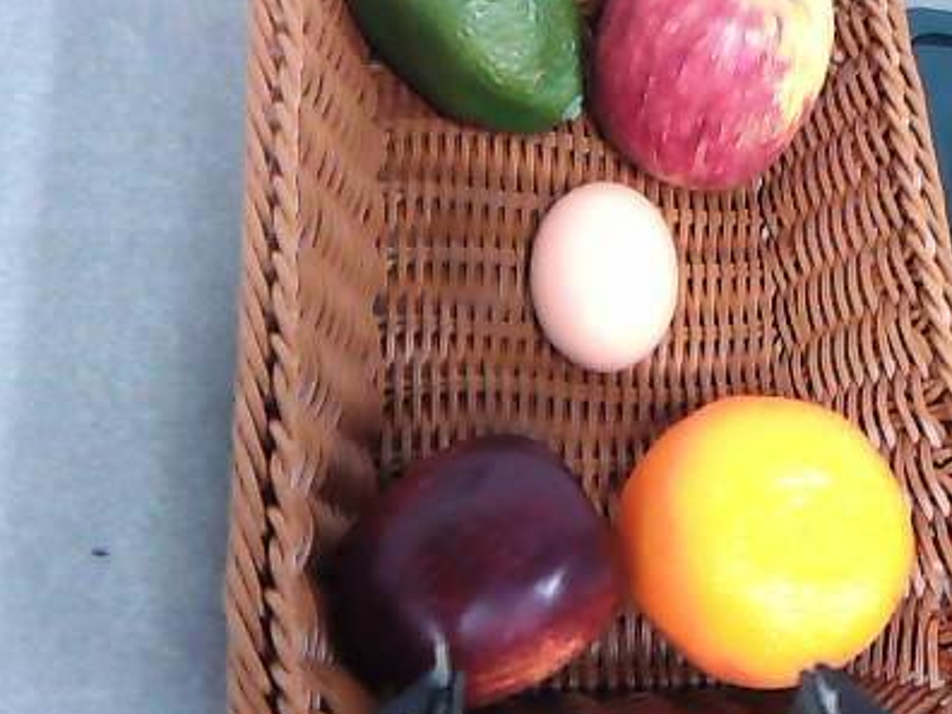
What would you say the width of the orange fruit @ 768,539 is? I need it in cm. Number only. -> 7.3
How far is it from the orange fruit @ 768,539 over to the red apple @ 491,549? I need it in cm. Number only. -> 6.7
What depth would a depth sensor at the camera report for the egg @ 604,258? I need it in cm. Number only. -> 30.6
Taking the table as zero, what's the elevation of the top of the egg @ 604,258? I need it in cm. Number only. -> 5.1
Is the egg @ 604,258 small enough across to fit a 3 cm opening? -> no
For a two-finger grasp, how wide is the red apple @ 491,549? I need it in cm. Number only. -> 6.8
